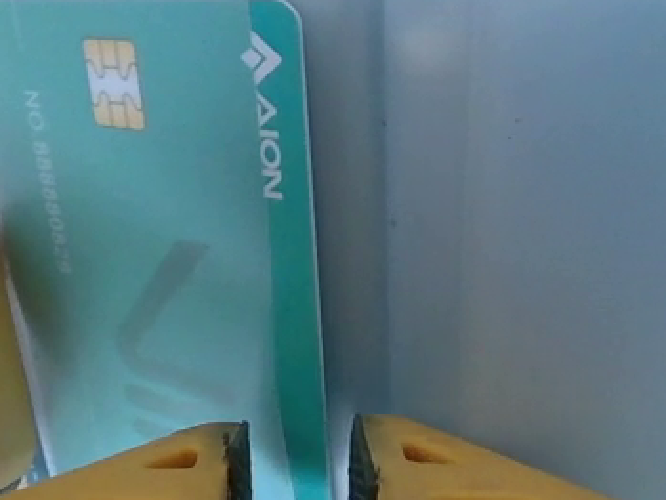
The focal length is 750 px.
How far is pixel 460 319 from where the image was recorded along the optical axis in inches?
3.38

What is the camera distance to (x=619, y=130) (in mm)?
70

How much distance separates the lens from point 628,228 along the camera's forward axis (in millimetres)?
73

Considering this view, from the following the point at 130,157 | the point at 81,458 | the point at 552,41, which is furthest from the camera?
the point at 81,458

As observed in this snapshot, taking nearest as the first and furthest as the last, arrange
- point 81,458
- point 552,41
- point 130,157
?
point 552,41
point 130,157
point 81,458

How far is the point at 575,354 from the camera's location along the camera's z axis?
0.08 metres

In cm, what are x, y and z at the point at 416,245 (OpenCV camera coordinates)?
(0.9, -0.1, 8.4)

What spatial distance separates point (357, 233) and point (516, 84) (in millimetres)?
25

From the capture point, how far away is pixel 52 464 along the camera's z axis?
131 millimetres

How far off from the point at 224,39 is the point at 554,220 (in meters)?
0.04

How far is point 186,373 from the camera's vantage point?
0.10 meters

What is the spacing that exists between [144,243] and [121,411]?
0.104 feet

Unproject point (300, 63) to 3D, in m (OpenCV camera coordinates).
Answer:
(-0.003, -0.019, 0.076)

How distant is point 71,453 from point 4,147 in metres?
0.05

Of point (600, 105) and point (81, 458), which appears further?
point (81, 458)

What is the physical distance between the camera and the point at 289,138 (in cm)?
8.1

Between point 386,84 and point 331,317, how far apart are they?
3.1 centimetres

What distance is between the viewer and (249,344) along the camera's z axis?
9.7 cm

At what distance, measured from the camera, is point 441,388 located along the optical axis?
0.301 ft

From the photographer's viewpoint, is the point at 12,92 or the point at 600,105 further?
the point at 12,92

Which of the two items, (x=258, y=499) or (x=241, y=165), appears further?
(x=258, y=499)

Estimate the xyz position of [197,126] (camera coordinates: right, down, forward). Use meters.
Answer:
(-0.016, -0.014, 0.085)
